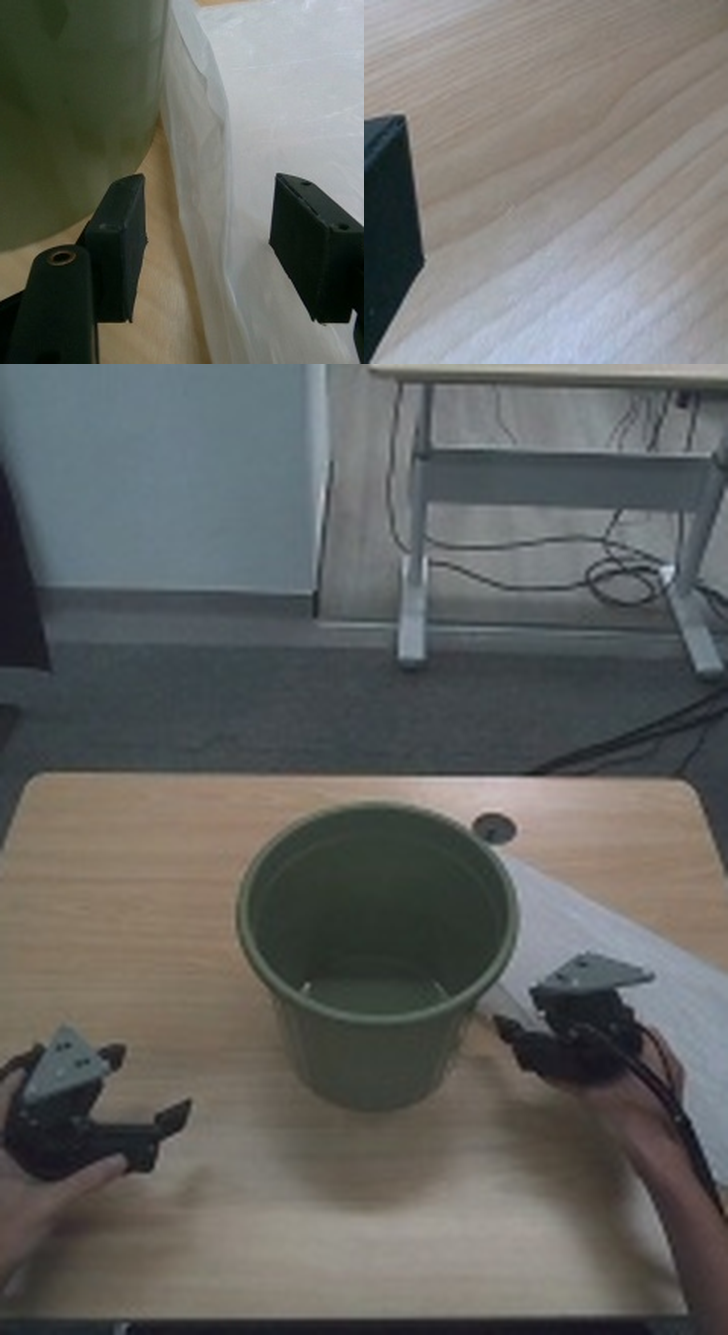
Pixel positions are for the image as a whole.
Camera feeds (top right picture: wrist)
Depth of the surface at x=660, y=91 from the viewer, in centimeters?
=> Somewhere near 19.0 centimeters.
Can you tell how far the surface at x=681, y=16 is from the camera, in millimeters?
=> Close to 207 millimeters.
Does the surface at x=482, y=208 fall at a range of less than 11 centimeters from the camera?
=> no
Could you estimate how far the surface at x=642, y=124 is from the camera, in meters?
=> Close to 0.183 meters.
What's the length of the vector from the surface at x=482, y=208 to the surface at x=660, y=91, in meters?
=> They're about 0.063 meters apart.
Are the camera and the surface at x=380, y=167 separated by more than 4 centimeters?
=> yes
